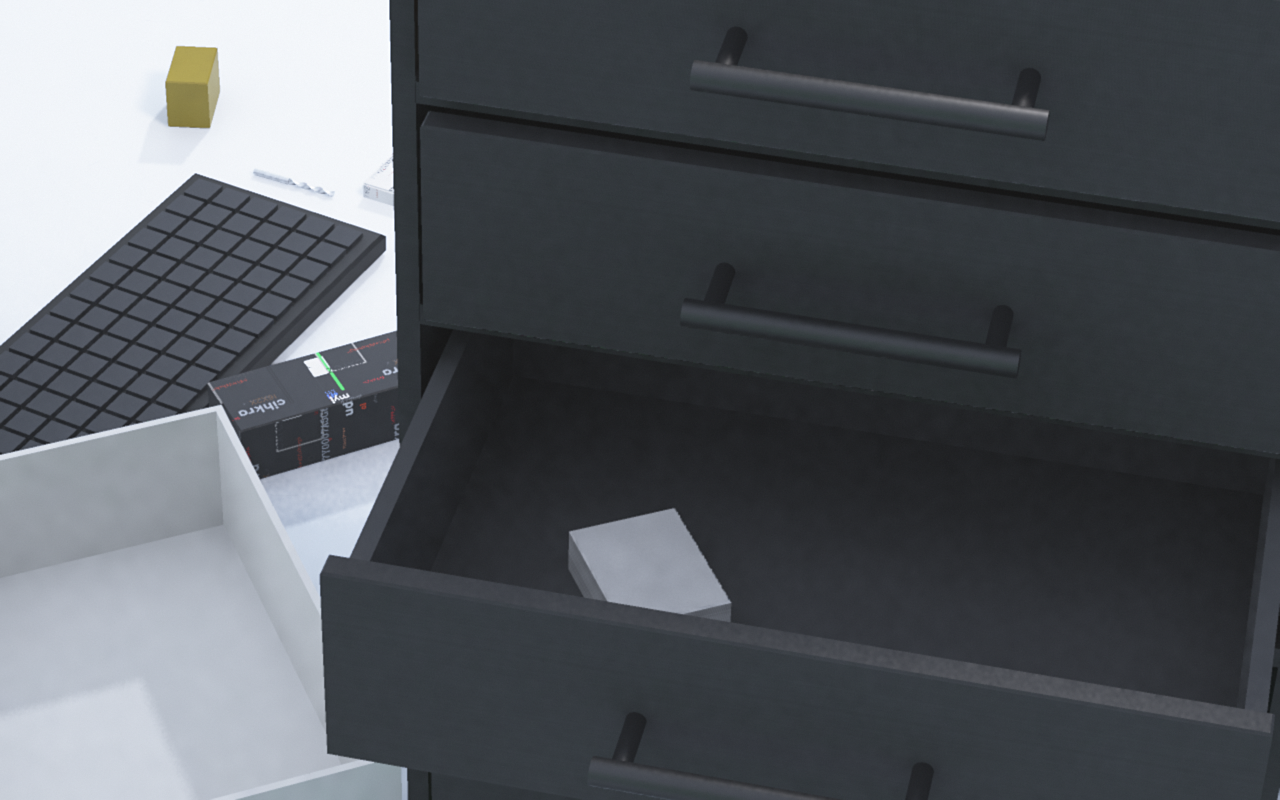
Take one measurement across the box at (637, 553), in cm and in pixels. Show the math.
Physical size ≈ 5.8 cm
Edge pixels: (569, 542), (709, 566)
Size in the image = √((709 - 569)² + (566 - 542)²) = 142 px
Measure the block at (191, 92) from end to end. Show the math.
Physical size ≈ 5.0 cm
Edge pixels: (190, 127), (194, 46)
Size in the image = √((194 - 190)² + (127 - 46)²) = 81 px
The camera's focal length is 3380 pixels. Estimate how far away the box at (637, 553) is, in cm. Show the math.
Distance = focal length × physical size / size in the image = 3380 × 5.8 / 142 = 138.1 cm
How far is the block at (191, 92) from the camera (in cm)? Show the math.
Distance = focal length × physical size / size in the image = 3380 × 5.0 / 81 = 208.6 cm
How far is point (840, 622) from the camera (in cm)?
136.4
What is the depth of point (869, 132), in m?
1.243
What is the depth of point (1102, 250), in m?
1.251
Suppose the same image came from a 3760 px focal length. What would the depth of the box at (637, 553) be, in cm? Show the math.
Distance = focal length × physical size / size in the image = 3760 × 5.8 / 142 = 153.6 cm
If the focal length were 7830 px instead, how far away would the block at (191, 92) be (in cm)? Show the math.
Distance = focal length × physical size / size in the image = 7830 × 5.0 / 81 = 483.3 cm
